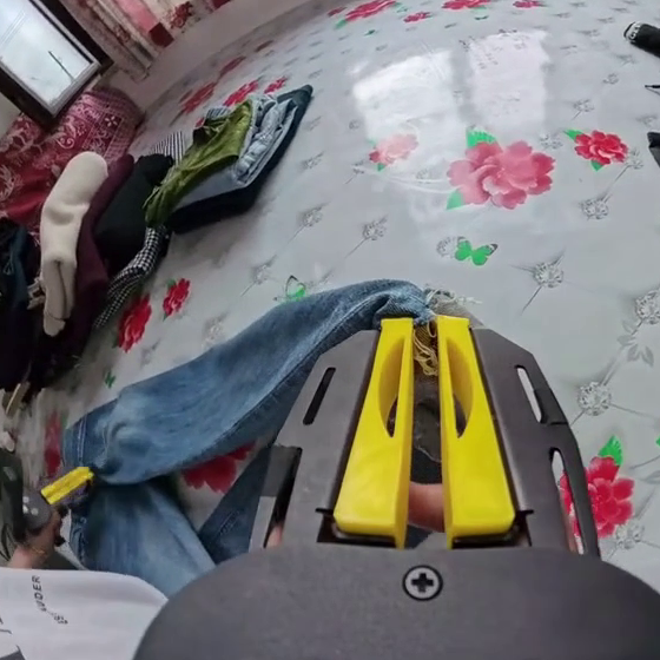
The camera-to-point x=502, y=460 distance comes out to 6.3 cm.
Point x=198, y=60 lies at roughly 122.6 cm from the camera.
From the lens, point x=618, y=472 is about 20.4 cm away.
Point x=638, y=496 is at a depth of 18.5 cm.
